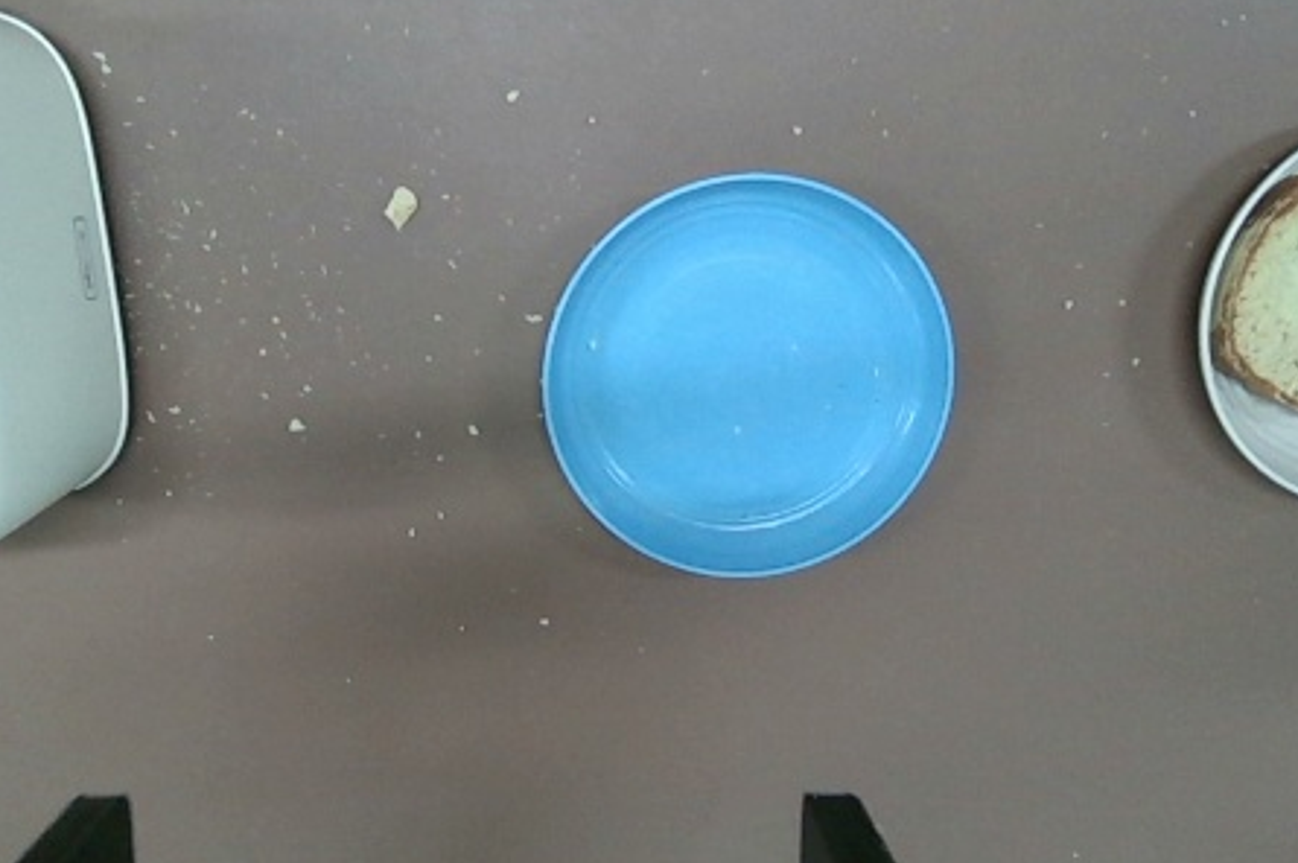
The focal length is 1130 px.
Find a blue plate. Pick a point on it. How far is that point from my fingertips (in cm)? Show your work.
Where the fingertips would meet: at (472, 819), depth ~ 16.4 cm
Blue plate: at (751, 348), depth ~ 56.0 cm
Forward = object depth - fingertip depth = 56.0 - 16.4 = 39.6 cm
Right of the fingertips ~ 11.3 cm
Down from the fingertips ~ -8.4 cm
Distance = sqrt(forward**2 + right**2 + down**2) = sqrt(39.6**2 + 11.3**2 + (-8.4)**2) = 42.0 cm
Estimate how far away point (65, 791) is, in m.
0.614
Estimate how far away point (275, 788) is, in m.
0.614
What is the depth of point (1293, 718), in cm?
60.8
